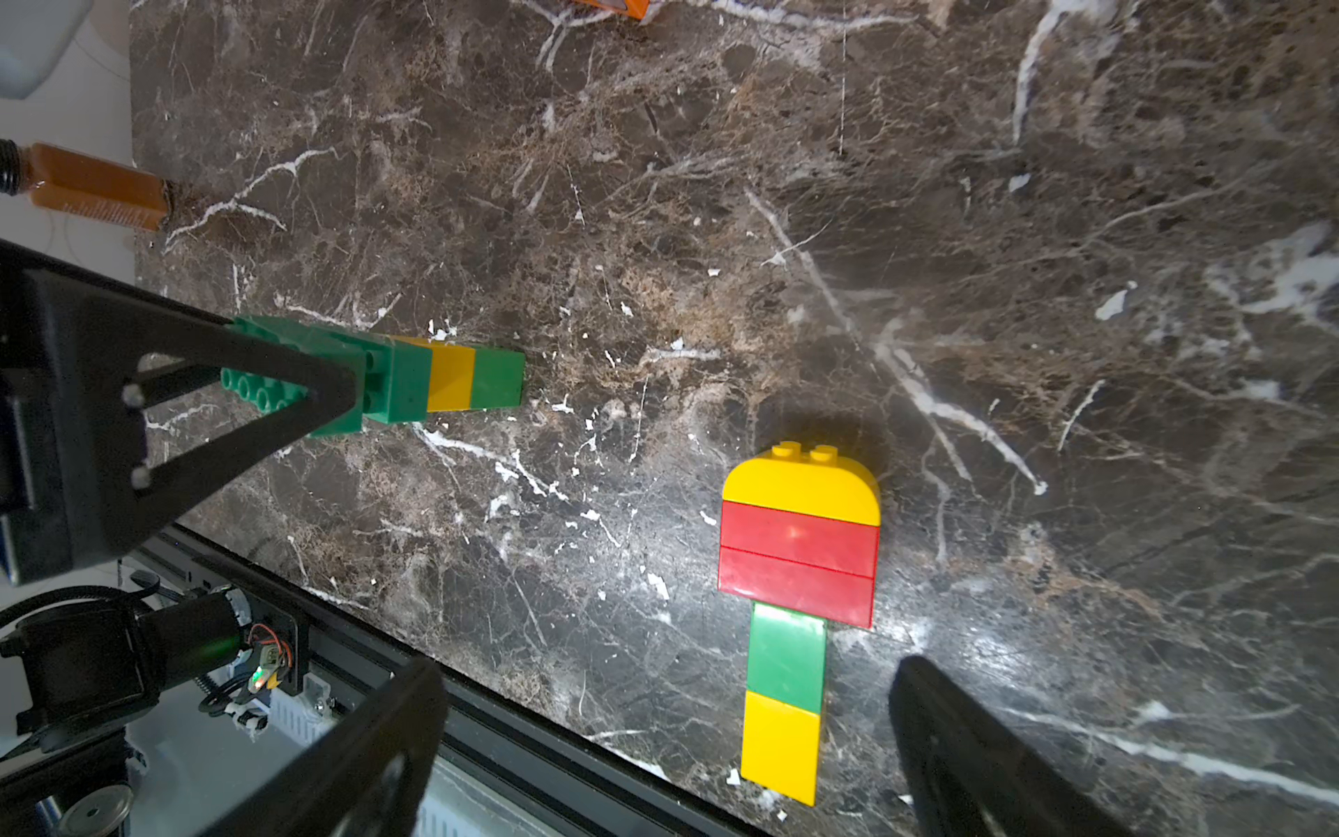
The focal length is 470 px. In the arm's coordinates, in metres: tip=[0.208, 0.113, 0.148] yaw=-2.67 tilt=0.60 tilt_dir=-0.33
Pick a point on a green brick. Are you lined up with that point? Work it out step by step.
Green brick: at (788, 637)
Where the gripper would land if lowered straight down: (786, 537)
Gap right in the picture ≈ 0.001 m
Gap up in the picture ≈ -0.040 m
Picture right, in the arm's axes = (cos(yaw), sin(yaw)) = (cos(-2.67), sin(-2.67)) = (-0.891, -0.454)
Picture up, in the arm's axes = (-sin(yaw), cos(yaw)) = (0.454, -0.891)
Move = gap right * picture right + gap up * picture up = 0.001 * (-0.891, -0.454) + (-0.040) * (0.454, -0.891) = (-0.019, 0.035) m
Goal = tip + move = (0.208, 0.113) + (-0.019, 0.035) = (0.189, 0.148) m
Distance to move = sqrt((-0.019)^2 + 0.035^2) = 0.040 m
Lined up (within 0.02 m)? 0.040 >= 0.02, so no
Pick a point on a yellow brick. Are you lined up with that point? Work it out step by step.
Yellow brick: at (778, 762)
Where the gripper would land if lowered straight down: (786, 537)
Gap right in the picture ≈ -0.003 m
Gap up in the picture ≈ -0.093 m
Picture right, in the arm's axes = (cos(yaw), sin(yaw)) = (cos(-2.67), sin(-2.67)) = (-0.891, -0.454)
Picture up, in the arm's axes = (-sin(yaw), cos(yaw)) = (0.454, -0.891)
Move = gap right * picture right + gap up * picture up = -0.003 * (-0.891, -0.454) + (-0.093) * (0.454, -0.891) = (-0.040, 0.084) m
Goal = tip + move = (0.208, 0.113) + (-0.040, 0.084) = (0.168, 0.197) m
Distance to move = sqrt((-0.040)^2 + 0.084^2) = 0.093 m
Lined up (within 0.02 m)? 0.093 >= 0.02, so no
